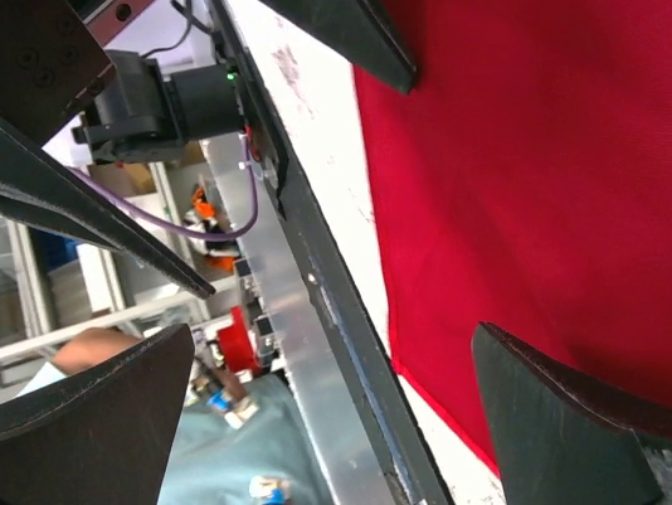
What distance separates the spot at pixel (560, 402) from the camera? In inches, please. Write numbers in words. three inches
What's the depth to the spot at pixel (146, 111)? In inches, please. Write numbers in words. sixteen inches
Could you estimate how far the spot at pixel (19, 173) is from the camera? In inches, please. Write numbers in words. four inches
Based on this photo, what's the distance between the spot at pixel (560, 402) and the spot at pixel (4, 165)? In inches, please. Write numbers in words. five inches
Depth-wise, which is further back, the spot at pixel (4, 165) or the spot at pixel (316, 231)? the spot at pixel (316, 231)
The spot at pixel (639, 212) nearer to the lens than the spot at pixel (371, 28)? yes
